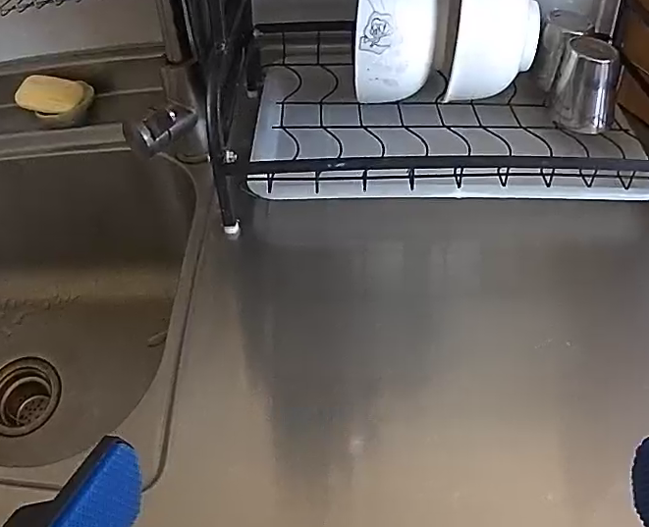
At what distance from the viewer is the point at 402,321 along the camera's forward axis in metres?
0.431

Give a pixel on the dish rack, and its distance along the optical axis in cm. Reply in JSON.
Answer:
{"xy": [449, 30], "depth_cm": 48.3}

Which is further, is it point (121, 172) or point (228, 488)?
point (121, 172)

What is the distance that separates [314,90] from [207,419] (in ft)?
1.134

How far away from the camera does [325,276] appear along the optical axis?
0.463m

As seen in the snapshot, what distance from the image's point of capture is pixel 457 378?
0.395 m

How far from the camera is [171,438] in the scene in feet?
1.228

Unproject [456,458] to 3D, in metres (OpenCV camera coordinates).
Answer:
(0.080, 0.121, 0.355)

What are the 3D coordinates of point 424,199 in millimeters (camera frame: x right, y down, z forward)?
(87, -56, 519)

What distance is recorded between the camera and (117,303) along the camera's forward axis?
29.56 inches

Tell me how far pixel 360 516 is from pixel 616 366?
212 millimetres

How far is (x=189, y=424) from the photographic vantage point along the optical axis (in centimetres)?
38.0

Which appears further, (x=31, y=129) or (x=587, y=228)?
(x=31, y=129)

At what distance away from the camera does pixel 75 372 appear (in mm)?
688

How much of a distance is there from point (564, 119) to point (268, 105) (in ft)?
0.928

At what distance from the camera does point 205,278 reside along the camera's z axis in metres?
0.470

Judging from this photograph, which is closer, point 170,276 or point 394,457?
point 394,457

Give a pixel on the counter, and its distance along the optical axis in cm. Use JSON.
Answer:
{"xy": [488, 364], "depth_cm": 40.2}

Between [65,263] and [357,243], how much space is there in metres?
0.449
